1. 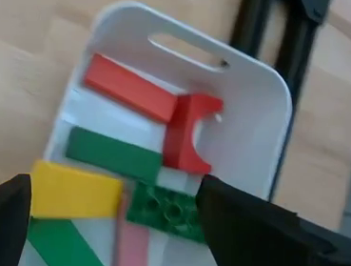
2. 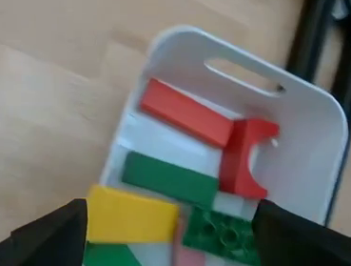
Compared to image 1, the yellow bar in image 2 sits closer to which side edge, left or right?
right
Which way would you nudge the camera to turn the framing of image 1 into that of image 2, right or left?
left
